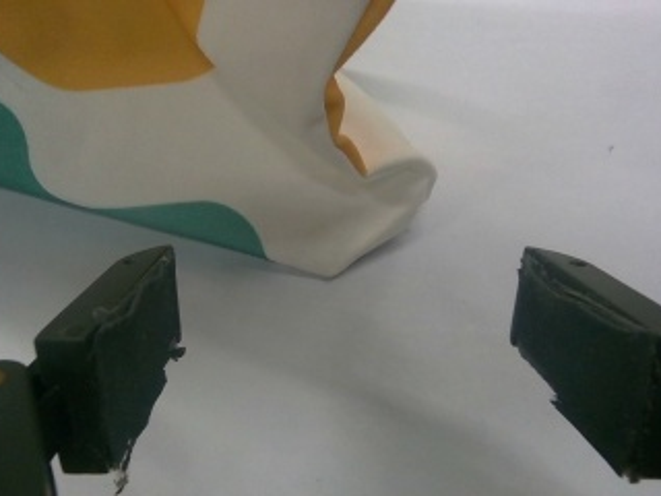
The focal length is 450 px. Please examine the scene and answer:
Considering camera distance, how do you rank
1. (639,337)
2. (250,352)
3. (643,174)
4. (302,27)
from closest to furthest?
(639,337) → (302,27) → (250,352) → (643,174)

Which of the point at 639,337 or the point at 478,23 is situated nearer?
the point at 639,337

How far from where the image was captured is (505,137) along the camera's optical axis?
221 mm

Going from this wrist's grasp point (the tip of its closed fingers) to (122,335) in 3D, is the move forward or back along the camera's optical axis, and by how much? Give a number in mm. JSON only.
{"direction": "back", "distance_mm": 41}

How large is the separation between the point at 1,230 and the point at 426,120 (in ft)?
0.67

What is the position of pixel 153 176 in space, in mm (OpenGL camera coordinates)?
(-65, 26, -162)

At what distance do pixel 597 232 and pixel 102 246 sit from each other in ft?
0.66

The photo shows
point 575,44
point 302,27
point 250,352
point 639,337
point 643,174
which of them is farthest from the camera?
point 575,44

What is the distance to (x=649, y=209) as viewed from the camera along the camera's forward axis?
0.620ft

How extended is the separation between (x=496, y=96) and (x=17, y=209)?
0.24 meters

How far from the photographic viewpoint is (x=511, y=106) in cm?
23.7

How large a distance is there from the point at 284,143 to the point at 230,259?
57mm

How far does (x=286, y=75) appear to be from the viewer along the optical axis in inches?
4.80

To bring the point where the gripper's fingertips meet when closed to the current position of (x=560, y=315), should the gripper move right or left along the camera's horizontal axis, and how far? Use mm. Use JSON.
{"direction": "right", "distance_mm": 38}

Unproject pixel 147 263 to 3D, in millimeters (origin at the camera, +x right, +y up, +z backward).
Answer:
(-37, -3, -88)

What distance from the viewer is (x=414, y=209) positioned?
0.549 ft

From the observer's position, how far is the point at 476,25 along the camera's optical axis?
0.29 meters

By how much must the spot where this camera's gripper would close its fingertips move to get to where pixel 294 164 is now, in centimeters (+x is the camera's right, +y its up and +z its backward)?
(-1.5, 3.4, -3.4)

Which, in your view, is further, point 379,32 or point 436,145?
point 379,32

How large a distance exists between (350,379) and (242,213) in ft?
0.22

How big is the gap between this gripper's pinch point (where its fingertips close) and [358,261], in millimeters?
62

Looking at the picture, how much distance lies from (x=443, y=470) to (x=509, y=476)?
18mm

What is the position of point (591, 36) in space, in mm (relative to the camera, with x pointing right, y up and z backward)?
(159, 129, -280)

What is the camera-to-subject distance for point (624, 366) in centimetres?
6.9

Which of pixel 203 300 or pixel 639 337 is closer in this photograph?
pixel 639 337

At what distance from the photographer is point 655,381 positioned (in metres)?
0.07

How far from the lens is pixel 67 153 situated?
170mm
